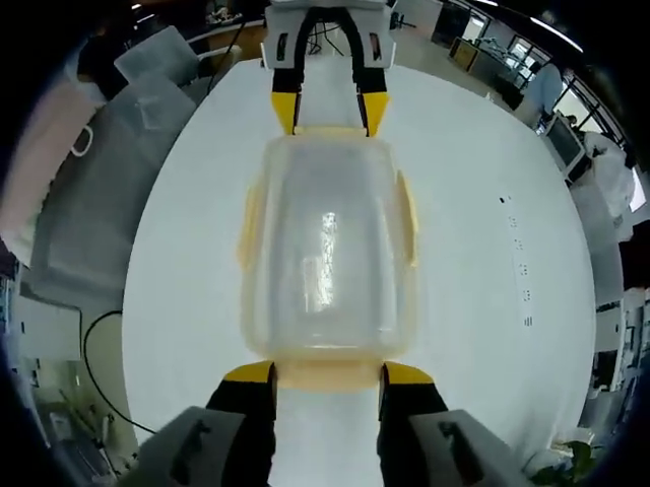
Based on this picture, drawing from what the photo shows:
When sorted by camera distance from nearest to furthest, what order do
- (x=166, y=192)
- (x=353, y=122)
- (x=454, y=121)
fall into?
(x=166, y=192)
(x=353, y=122)
(x=454, y=121)

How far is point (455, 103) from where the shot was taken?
356 millimetres

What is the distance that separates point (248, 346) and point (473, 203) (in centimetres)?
35.6

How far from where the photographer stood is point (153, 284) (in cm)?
20.3

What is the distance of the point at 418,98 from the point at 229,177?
0.424 meters

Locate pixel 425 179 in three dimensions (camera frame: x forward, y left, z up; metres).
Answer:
(0.264, -0.140, 0.115)

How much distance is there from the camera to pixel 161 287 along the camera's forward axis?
20.3 cm

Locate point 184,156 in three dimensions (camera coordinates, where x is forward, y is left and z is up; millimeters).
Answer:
(261, 230, 168)

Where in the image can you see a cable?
(87, 349)

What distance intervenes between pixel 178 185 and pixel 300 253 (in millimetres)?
230

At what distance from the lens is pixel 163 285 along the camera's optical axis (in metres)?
0.204

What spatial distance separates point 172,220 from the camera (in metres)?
0.228

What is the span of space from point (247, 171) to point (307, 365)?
24.5cm

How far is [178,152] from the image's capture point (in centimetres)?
26.4

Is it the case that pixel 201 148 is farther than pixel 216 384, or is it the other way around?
pixel 201 148

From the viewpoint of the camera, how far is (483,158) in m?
0.297

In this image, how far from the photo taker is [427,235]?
238 millimetres

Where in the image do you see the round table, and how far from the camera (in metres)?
[488, 255], 0.237 metres

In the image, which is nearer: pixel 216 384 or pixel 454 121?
pixel 216 384
